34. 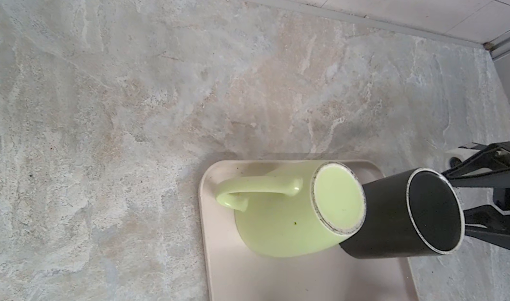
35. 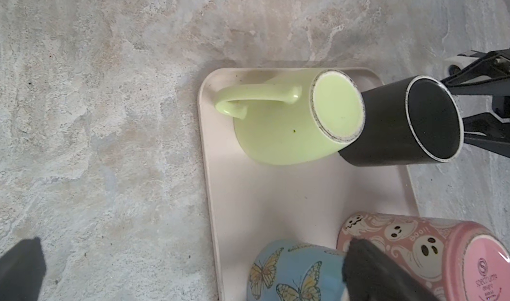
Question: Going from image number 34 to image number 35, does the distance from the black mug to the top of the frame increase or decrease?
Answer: decrease

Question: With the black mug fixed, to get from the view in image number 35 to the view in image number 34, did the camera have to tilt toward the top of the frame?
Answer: yes

